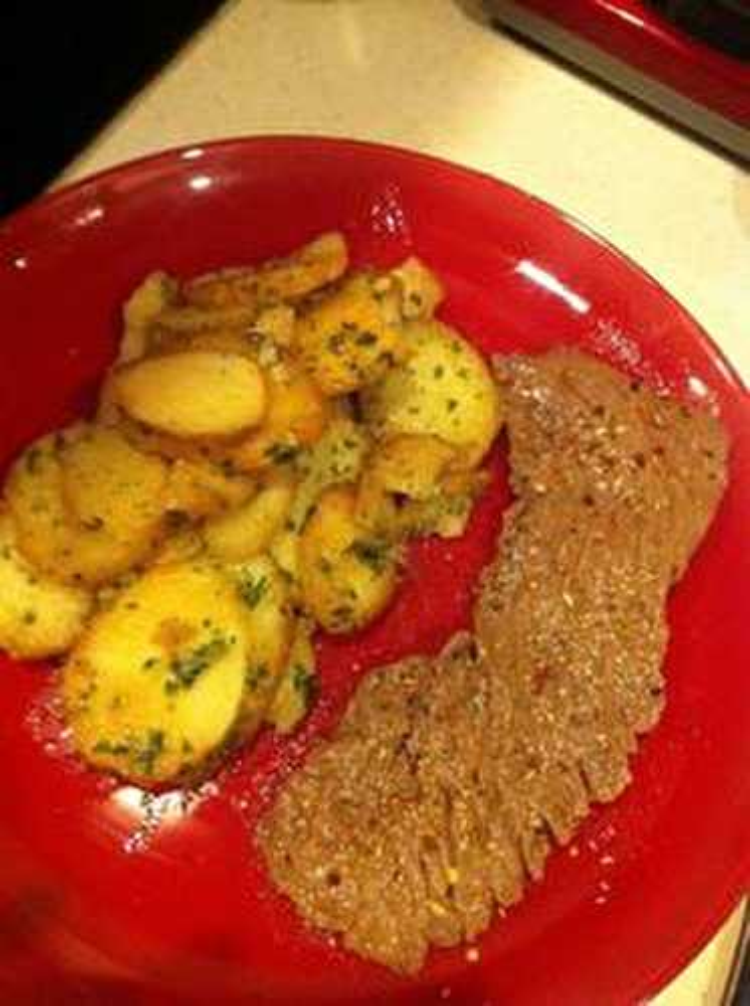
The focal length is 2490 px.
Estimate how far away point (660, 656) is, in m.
0.758
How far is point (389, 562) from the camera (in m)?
0.759
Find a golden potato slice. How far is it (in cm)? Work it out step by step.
Location: (159, 677)
Endpoints: (117, 773), (208, 568)
Size in pixels = sqrt((208 - 117)^2 + (773 - 568)^2) = 224 px
Actual size ≈ 6.5 cm
Depth = focal length * actual size / size in pixels = 2490 * 6.5 / 224 = 72.3 cm
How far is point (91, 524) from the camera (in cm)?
73.4
